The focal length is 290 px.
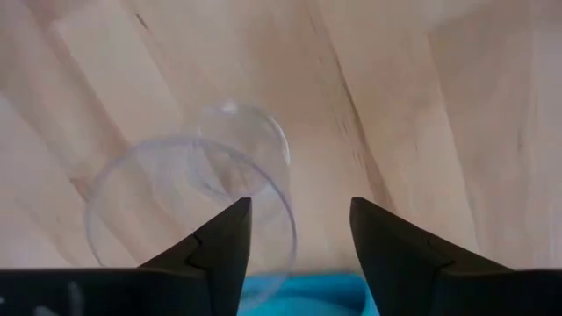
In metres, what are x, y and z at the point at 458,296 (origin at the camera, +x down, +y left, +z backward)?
(0.026, -0.034, -0.054)

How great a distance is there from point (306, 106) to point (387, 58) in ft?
0.162

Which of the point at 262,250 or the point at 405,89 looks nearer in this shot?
the point at 405,89

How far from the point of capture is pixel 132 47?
0.496 ft

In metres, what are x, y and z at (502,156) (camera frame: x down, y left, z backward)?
(-0.001, -0.132, -0.166)

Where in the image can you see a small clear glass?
(190, 206)

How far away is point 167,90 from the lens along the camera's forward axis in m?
0.159

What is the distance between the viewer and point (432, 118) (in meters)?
0.160

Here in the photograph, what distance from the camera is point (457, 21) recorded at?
0.463 feet

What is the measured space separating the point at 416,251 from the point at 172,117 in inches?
5.65

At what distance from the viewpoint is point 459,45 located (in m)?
0.145

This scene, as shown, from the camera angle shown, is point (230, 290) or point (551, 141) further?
point (551, 141)

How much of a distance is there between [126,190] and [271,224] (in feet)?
0.318

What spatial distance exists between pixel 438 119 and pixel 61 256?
0.881 ft

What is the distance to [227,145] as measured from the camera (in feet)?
0.556

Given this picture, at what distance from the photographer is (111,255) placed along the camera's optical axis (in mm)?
203

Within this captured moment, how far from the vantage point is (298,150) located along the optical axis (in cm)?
16.9

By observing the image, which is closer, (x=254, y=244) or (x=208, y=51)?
(x=208, y=51)
